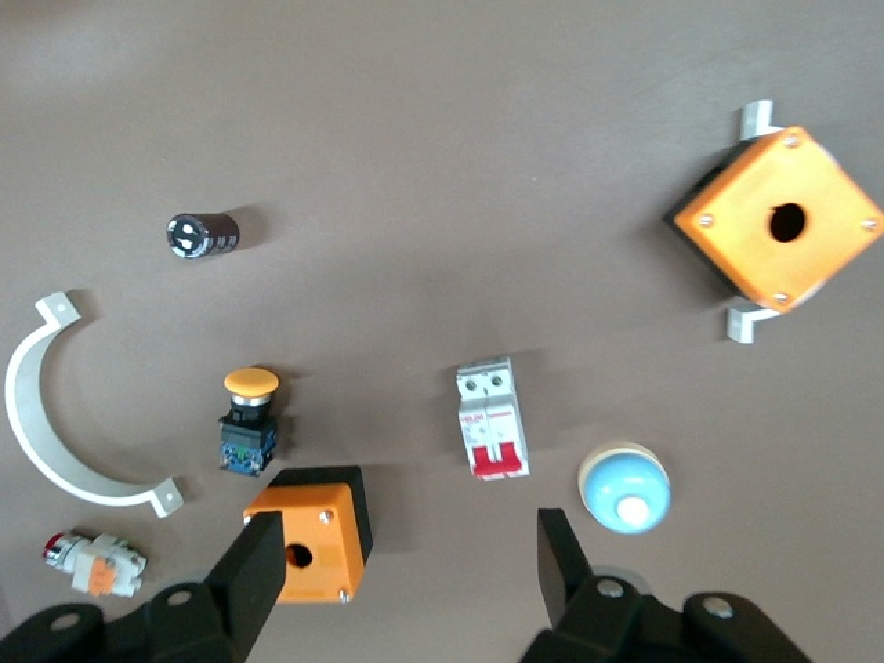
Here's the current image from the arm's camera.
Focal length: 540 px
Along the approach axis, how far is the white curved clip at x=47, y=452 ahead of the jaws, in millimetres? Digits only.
292
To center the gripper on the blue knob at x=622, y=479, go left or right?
right
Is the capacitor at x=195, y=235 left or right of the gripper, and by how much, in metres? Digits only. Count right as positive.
-0.155
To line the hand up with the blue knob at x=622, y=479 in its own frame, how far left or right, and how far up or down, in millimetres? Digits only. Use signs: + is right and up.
(136, -66)
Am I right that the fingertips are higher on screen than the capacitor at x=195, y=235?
No
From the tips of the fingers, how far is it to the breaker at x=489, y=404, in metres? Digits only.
0.188
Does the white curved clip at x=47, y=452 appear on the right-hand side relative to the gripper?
No
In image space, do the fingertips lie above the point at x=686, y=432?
No
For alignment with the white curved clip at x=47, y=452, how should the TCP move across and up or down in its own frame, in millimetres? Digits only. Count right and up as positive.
(-332, -77)
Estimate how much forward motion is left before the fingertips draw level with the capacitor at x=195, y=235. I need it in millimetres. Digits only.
208
